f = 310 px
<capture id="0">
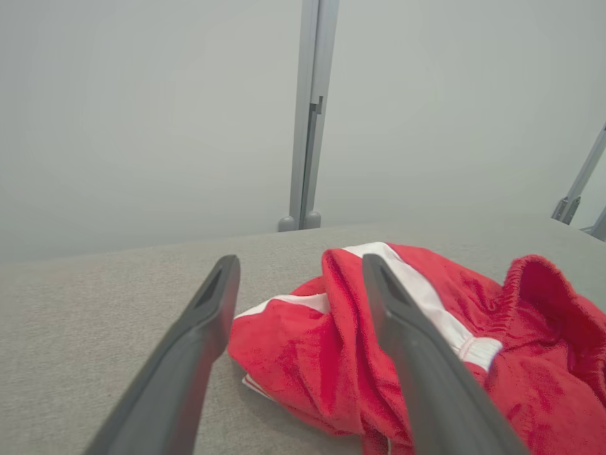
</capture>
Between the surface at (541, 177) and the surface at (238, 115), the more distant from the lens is the surface at (541, 177).
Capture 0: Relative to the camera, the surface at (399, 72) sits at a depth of 675 mm.
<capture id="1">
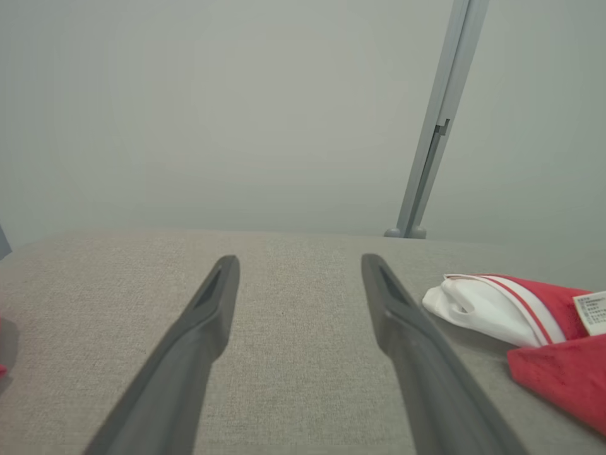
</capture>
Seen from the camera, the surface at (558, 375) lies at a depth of 213 mm.
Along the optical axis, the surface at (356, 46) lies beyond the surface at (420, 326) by 524 mm.
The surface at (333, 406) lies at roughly 210 mm from the camera.
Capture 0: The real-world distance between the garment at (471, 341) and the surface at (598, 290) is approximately 315 mm.
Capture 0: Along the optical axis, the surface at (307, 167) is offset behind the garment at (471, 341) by 546 mm.
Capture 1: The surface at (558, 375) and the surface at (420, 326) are 228 mm apart.
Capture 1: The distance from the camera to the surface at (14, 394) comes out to 204 mm.
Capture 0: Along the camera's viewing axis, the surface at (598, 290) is 352 mm out.
